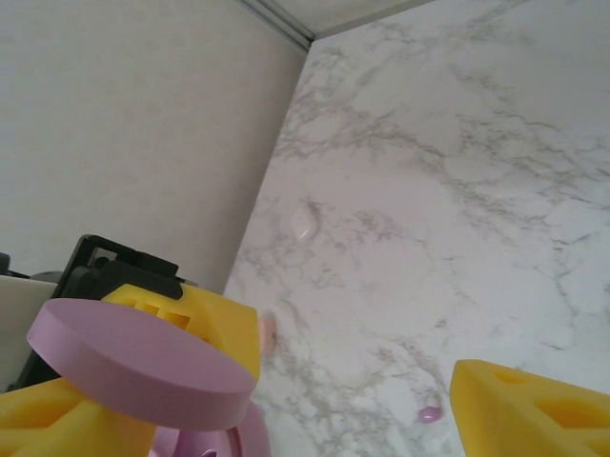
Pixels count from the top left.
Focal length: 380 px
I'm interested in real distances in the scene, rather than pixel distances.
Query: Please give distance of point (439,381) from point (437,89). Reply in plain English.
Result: Straight line: 35.9 cm.
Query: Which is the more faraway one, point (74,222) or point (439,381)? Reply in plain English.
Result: Point (74,222) is farther.
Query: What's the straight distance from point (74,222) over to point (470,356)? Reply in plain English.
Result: I'd say 62.6 cm.
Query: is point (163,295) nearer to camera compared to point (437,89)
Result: yes
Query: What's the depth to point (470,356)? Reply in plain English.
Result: The depth is 37.0 cm.
